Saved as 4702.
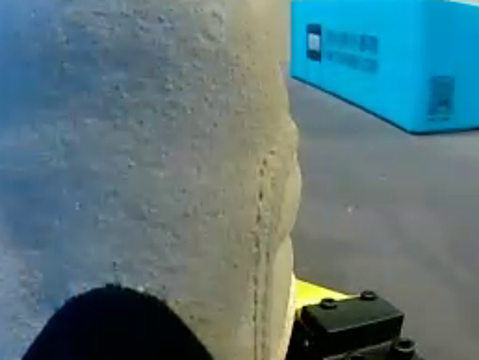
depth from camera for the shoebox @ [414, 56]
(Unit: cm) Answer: about 36.8 cm
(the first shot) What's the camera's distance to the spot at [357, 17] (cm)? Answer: about 45.7 cm
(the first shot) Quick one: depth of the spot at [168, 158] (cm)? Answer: about 6.1 cm
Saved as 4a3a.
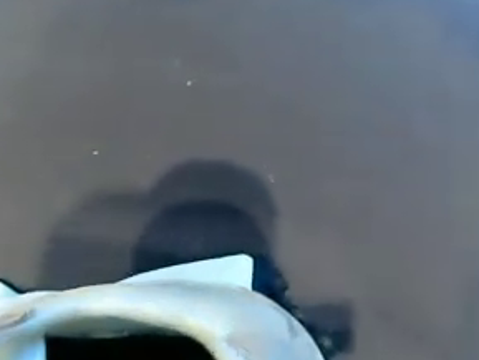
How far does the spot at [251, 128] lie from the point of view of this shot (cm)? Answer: about 20.3 cm
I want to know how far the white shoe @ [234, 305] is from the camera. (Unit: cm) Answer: about 10.0 cm
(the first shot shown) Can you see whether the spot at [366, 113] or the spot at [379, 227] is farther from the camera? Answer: the spot at [366, 113]
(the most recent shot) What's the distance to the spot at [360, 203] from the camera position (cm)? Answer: about 19.9 cm
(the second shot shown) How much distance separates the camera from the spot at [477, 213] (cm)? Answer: about 20.8 cm
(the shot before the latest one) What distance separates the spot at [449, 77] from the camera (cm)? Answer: about 37.4 cm
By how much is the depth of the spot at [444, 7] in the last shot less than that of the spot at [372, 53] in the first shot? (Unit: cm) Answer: 18.6 cm
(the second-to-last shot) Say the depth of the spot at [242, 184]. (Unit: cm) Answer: about 6.7 cm
